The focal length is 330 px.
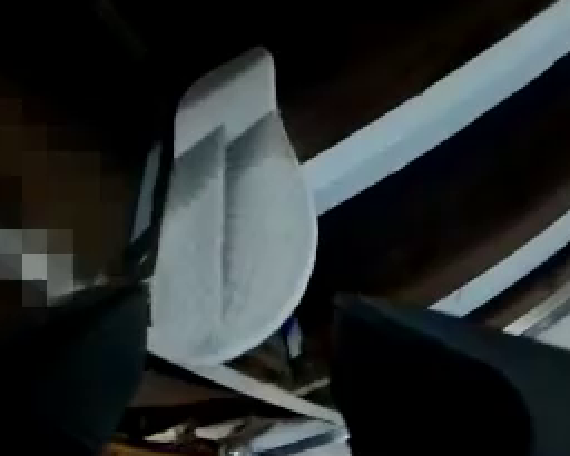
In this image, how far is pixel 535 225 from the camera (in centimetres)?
40.6

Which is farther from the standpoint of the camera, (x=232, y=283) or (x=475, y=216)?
(x=475, y=216)

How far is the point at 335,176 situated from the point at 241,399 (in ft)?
1.209

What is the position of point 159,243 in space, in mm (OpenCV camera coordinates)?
(-81, 12, 215)

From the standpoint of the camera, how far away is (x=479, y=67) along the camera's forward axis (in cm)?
20.0

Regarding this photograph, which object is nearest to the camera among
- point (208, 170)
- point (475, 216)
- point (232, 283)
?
point (232, 283)

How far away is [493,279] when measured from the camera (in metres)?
0.418

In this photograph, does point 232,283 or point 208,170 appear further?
point 208,170

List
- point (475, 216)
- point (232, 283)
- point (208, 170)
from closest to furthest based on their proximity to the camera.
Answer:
point (232, 283)
point (208, 170)
point (475, 216)

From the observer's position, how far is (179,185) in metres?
0.237

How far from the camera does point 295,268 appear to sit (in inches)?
6.71

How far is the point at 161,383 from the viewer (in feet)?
1.096

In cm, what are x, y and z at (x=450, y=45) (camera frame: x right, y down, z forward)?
(13.1, -13.0, 22.0)

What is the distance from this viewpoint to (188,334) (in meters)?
0.169

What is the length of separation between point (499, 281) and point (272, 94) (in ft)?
1.235

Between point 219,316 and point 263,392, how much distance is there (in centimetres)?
22.3

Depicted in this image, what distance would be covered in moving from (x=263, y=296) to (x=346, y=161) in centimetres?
10.4

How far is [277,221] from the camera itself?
187 mm

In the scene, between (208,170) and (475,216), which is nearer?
(208,170)

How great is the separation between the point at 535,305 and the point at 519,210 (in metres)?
0.315

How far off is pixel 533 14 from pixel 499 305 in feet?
1.931

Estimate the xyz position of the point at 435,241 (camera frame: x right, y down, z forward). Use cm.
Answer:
(20.9, 2.5, 47.0)

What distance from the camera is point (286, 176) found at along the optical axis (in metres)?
0.202
